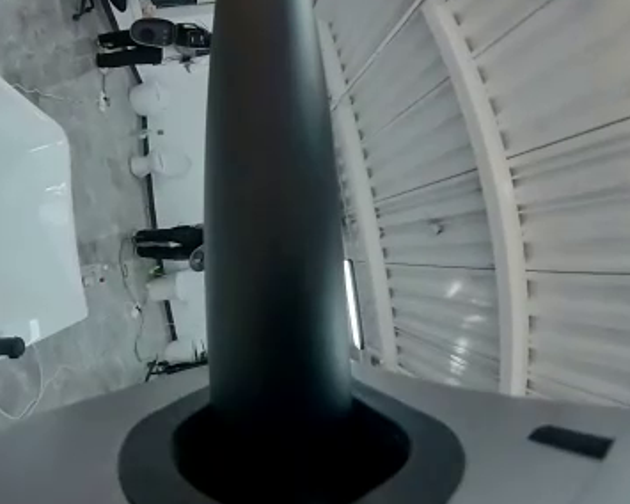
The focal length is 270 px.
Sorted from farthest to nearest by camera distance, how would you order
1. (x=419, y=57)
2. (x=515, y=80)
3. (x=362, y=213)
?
1. (x=362, y=213)
2. (x=419, y=57)
3. (x=515, y=80)

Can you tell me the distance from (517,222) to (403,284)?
147.4 centimetres

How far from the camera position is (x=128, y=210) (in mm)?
2742

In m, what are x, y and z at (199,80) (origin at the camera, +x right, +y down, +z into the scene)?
(-1.882, -2.865, 3.676)

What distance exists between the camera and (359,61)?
2574mm

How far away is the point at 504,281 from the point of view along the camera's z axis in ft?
4.82

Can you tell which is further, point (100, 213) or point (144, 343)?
point (144, 343)

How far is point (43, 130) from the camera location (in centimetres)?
60.4

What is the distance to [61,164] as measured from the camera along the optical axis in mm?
718

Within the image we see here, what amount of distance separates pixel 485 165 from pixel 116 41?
3.53 meters

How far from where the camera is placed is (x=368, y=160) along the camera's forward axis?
116.79 inches

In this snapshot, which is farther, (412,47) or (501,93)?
(412,47)

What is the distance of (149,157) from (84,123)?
1341 millimetres

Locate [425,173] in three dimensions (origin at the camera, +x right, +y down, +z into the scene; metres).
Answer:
(0.962, -0.667, 2.202)

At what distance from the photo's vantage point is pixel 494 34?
1216mm

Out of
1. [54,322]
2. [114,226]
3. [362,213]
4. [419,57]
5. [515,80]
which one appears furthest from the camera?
[362,213]

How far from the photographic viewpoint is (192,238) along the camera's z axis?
109.89 inches

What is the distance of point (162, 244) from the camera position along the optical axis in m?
2.76

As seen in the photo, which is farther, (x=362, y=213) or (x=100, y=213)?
(x=362, y=213)

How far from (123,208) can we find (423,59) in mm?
3379

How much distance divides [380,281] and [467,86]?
215.6cm

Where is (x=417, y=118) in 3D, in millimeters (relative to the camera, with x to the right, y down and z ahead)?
(909, -1130, 2091)

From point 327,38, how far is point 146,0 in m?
2.36
